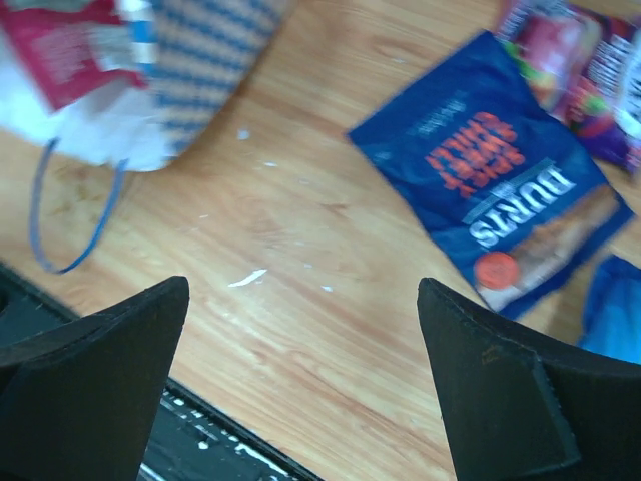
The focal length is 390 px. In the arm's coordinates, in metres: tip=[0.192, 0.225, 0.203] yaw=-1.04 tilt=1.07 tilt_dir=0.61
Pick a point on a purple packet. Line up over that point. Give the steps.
Purple packet: at (580, 71)
Going straight down, the gripper lands at: (341, 303)
Error right in the image ≈ 0.187 m
Error up in the image ≈ 0.170 m
Image right, in the arm's axes = (cos(yaw), sin(yaw)) = (cos(-1.04), sin(-1.04)) = (0.506, -0.862)
Image up, in the arm's axes = (-sin(yaw), cos(yaw)) = (0.862, 0.506)
Move = error right * image right + error up * image up = 0.187 * (0.506, -0.862) + 0.170 * (0.862, 0.506) = (0.241, -0.075) m
New position = tip + move = (0.192, 0.225) + (0.241, -0.075) = (0.433, 0.150) m
Length of the move = sqrt(0.241^2 + (-0.075)^2) = 0.252 m
Lined up to begin with (within 0.02 m)? 0.252 >= 0.02, so no
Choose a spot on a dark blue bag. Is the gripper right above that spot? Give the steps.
Dark blue bag: at (490, 200)
Going straight down, the gripper lands at: (341, 303)
Error right in the image ≈ 0.118 m
Error up in the image ≈ 0.077 m
Image right, in the arm's axes = (cos(yaw), sin(yaw)) = (cos(-1.04), sin(-1.04)) = (0.506, -0.862)
Image up, in the arm's axes = (-sin(yaw), cos(yaw)) = (0.862, 0.506)
Move = error right * image right + error up * image up = 0.118 * (0.506, -0.862) + 0.077 * (0.862, 0.506) = (0.126, -0.063) m
New position = tip + move = (0.192, 0.225) + (0.126, -0.063) = (0.318, 0.162) m
Length of the move = sqrt(0.126^2 + (-0.063)^2) = 0.141 m
Lined up (within 0.02 m)? 0.141 >= 0.02, so no
